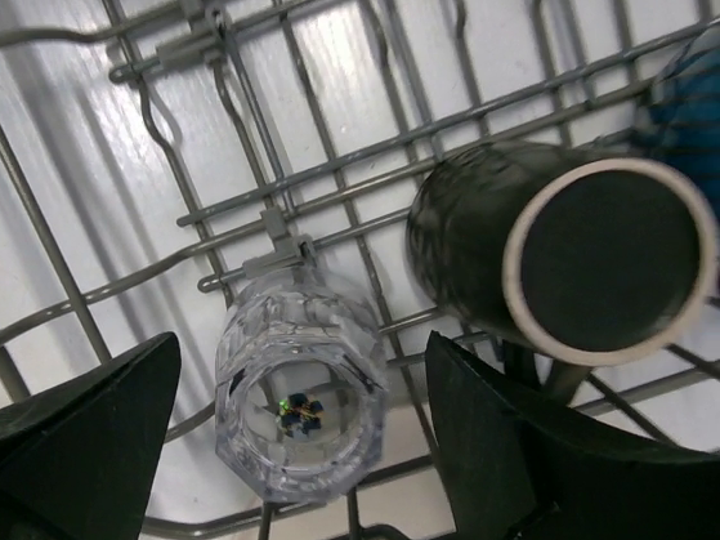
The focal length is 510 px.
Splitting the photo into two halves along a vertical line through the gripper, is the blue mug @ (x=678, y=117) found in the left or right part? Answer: right
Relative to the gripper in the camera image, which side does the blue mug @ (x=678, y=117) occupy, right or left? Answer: right
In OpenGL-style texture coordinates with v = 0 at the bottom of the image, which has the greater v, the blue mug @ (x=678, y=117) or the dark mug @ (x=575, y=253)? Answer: the blue mug
